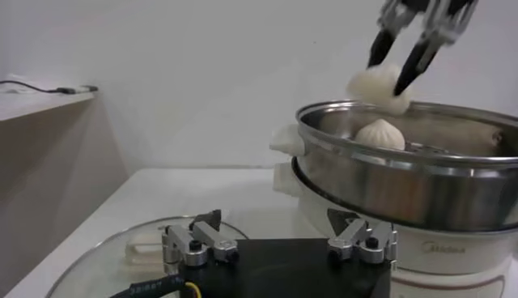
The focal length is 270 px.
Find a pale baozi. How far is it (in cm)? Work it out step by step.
Pixel: (380, 134)
Edges: (359, 130), (403, 136)
Size in the image = sqrt((403 - 359)**2 + (136 - 130)**2) = 44 px
True size ~ 6.7 cm
Depth = focal length * true size / size in the image = 270 * 6.7 / 44 = 41.1 cm
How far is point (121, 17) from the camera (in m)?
0.615
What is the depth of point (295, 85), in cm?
65.9
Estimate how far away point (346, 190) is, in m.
0.276
